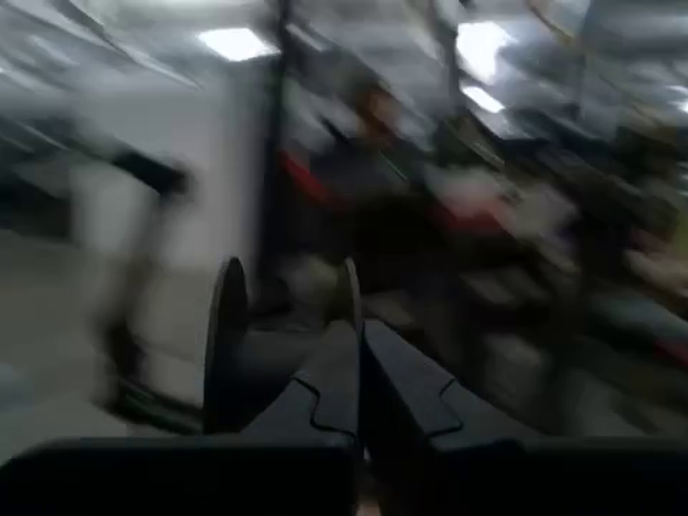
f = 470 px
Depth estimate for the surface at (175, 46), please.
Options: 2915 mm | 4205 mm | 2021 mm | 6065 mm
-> 2915 mm
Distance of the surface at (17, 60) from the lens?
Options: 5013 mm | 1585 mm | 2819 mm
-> 2819 mm
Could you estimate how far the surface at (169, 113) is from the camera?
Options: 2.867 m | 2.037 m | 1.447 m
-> 2.867 m
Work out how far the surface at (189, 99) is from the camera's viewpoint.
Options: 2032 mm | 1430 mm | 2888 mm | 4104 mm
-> 2888 mm
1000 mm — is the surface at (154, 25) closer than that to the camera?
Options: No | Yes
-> No
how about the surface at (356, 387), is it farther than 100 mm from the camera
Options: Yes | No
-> No
